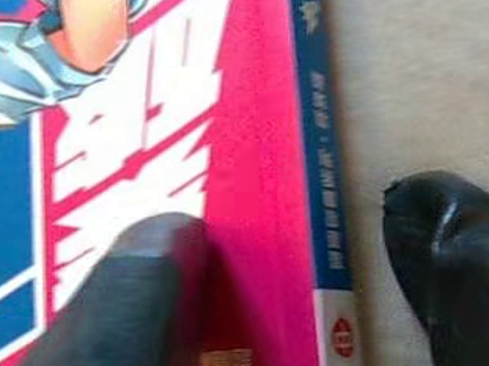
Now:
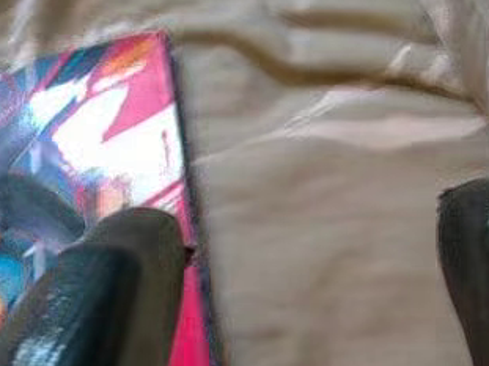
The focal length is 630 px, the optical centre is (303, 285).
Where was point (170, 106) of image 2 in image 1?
out of view
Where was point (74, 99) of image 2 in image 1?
out of view
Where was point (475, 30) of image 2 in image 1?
out of view
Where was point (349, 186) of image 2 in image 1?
out of view
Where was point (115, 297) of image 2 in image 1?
on the gripper
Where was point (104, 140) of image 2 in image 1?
out of view
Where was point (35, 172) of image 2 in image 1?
out of view
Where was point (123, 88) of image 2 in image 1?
out of view
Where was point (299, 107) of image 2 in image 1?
out of view
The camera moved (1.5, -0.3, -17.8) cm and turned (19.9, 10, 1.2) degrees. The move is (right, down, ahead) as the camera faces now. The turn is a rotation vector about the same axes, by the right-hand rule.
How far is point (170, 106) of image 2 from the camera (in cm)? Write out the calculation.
Match in image 1: out of view, so can't triangulate
Depth ≈ 31.8 cm
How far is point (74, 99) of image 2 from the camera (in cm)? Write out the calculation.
Match in image 1: out of view, so can't triangulate
Depth ≈ 32.4 cm
